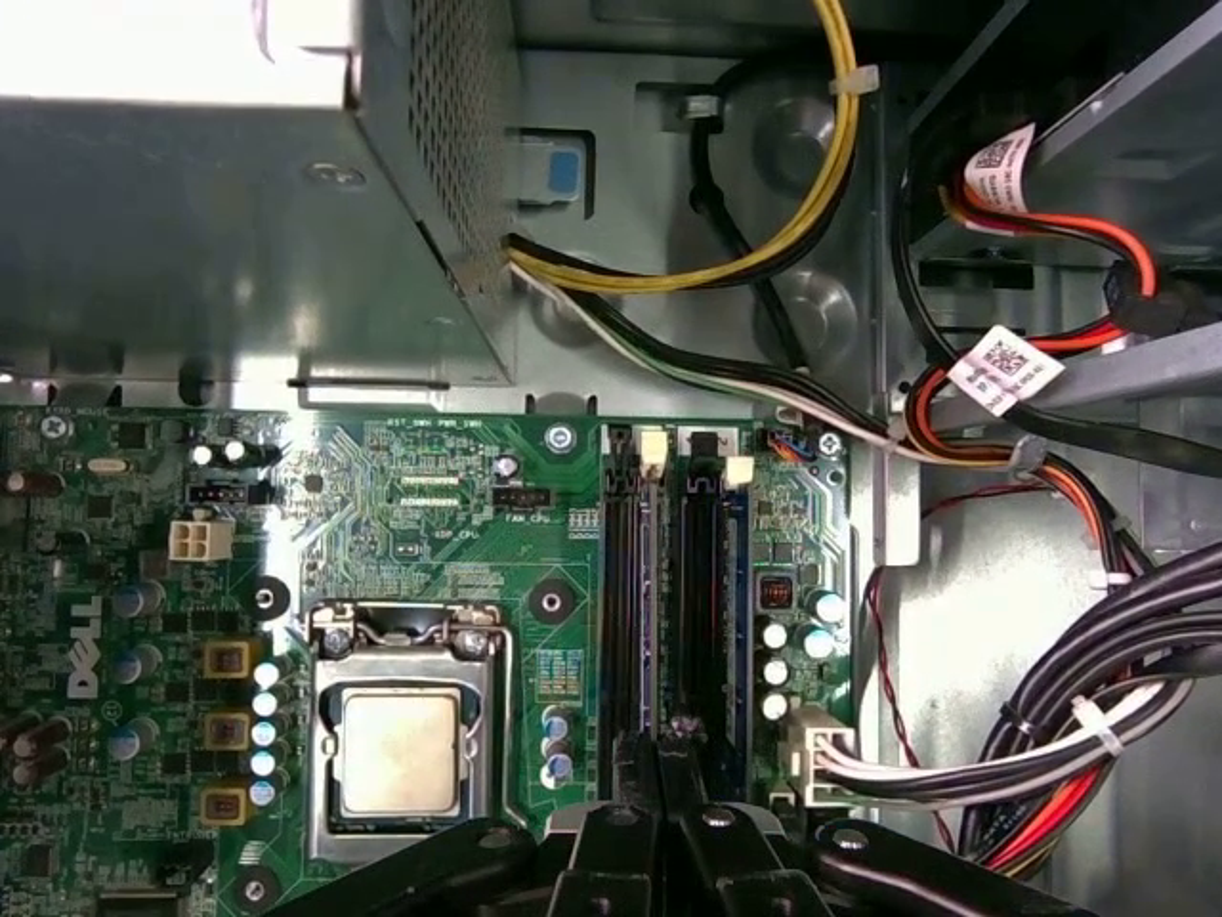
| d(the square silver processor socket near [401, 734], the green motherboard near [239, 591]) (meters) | 0.057 |
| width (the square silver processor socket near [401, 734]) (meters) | 0.031 |
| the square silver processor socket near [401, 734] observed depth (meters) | 0.193 |
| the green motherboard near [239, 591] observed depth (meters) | 0.199 |
